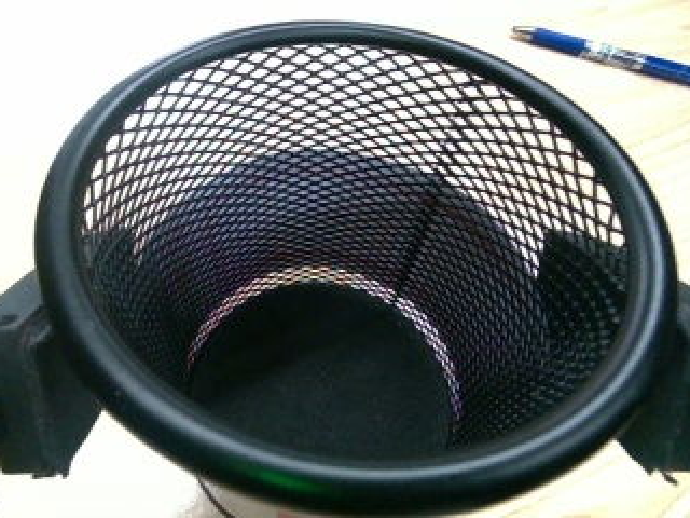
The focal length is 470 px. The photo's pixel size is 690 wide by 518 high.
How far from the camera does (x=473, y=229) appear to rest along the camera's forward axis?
11.9cm

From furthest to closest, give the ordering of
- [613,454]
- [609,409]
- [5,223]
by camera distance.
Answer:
[5,223], [613,454], [609,409]

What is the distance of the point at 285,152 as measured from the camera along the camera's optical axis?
11.9 centimetres

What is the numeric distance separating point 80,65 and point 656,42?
446 millimetres

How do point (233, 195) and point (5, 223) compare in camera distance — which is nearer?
point (233, 195)

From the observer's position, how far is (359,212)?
0.13m

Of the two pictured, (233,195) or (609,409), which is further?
(233,195)

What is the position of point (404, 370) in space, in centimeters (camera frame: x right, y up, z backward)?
(1.7, -3.3, -14.0)

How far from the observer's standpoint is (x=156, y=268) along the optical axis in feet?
0.34

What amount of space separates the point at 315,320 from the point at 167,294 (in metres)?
0.05

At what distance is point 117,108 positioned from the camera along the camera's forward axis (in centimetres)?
8.2

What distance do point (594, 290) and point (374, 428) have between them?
6.8 cm

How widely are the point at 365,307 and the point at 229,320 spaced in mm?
43

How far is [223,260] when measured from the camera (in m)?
0.13

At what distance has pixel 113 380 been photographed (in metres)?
0.05

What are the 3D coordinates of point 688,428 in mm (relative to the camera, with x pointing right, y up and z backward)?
(47, -23, -69)

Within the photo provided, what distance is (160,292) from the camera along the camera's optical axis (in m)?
0.11
